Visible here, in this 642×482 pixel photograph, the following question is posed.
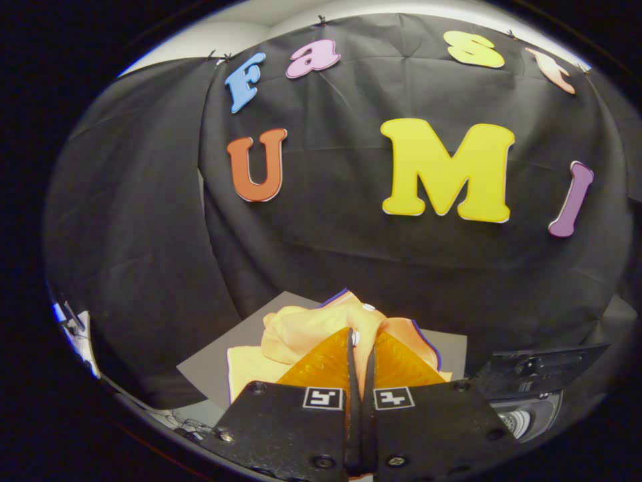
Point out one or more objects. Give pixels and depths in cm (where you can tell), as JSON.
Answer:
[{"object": "grey board", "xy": [213, 364], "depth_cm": 21.9}, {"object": "bunched yellow-orange garment", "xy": [310, 328]}, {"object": "washing machine", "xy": [531, 395]}]

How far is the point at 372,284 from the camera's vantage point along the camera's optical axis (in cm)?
67.9

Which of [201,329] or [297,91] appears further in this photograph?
[201,329]

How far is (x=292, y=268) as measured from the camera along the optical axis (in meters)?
0.819

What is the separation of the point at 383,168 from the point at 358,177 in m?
0.076

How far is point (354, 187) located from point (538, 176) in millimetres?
541

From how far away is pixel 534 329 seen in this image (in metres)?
0.422

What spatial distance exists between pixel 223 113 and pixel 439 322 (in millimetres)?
1328

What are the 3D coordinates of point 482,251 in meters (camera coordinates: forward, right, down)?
(0.477, 0.445, 0.033)

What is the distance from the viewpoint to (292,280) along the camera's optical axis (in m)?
0.842

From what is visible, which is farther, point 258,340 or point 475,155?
point 475,155

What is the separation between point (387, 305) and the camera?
0.680 meters

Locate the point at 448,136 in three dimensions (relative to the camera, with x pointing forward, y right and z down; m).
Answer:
(0.411, 0.303, -0.308)

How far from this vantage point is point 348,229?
653mm

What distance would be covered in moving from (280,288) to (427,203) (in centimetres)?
68.5

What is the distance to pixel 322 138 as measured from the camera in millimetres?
578

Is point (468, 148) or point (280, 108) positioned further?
point (280, 108)

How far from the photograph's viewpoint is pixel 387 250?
61.5 centimetres
